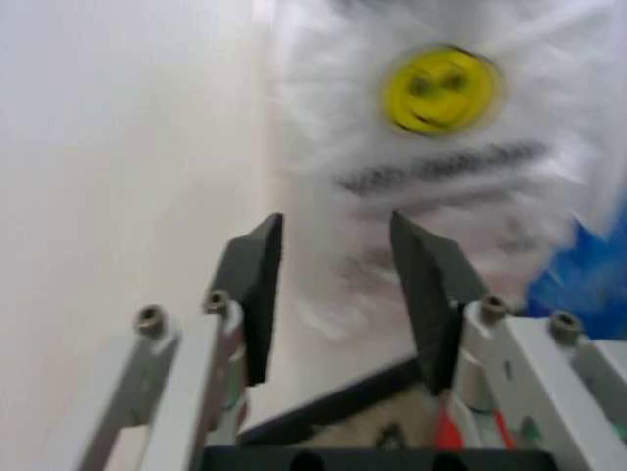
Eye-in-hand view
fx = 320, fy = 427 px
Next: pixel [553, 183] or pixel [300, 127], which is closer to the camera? Pixel [300, 127].
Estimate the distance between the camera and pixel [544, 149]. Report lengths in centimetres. About 33.7 cm.
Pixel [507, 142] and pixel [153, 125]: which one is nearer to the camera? Pixel [153, 125].
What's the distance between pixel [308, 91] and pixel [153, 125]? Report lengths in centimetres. About 13.7 cm.
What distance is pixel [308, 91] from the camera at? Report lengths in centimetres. About 27.5 cm.
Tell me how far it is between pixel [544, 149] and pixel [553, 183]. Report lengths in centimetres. About 3.2 cm.
